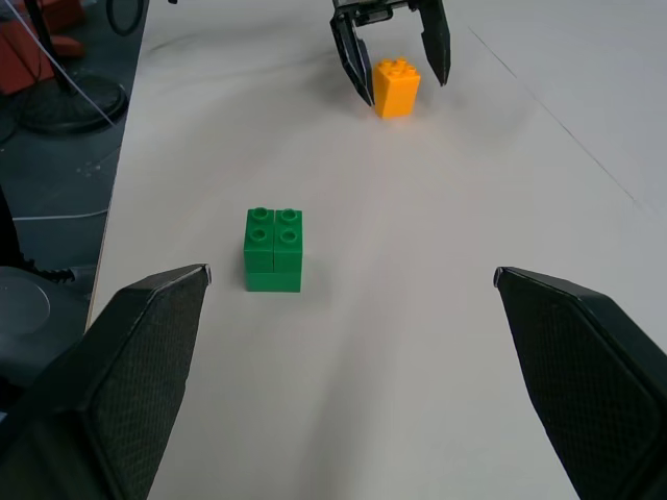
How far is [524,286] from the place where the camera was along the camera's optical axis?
87 mm

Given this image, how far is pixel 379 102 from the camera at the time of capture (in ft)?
1.13

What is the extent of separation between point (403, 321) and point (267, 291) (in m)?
0.08

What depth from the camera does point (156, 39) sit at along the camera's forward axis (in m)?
0.42

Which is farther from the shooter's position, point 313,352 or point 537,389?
point 313,352

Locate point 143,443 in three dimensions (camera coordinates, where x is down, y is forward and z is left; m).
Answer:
(0.031, 0.066, 0.030)

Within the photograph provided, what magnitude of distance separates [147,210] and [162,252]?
3.9 cm

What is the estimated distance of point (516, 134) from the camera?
1.146ft

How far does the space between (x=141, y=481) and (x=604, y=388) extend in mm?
75

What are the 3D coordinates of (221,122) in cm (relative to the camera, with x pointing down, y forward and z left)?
(-10.4, 33.3, 8.7)

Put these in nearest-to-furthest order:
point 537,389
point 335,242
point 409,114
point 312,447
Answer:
point 537,389 → point 312,447 → point 335,242 → point 409,114

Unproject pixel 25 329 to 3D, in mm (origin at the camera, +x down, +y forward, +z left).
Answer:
(65, 333, 248)

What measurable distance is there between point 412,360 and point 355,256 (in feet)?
0.24

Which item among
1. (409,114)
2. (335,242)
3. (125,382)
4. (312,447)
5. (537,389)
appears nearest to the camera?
(125,382)

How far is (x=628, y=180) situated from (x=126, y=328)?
1.236 feet

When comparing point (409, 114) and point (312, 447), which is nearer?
point (312, 447)

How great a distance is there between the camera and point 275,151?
31.2 centimetres

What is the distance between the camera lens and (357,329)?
220 mm

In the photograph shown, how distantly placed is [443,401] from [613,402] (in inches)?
5.65

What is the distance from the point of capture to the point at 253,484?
0.17m

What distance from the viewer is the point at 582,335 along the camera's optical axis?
0.07 metres

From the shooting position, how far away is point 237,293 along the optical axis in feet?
0.76

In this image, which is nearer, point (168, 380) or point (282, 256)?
point (168, 380)
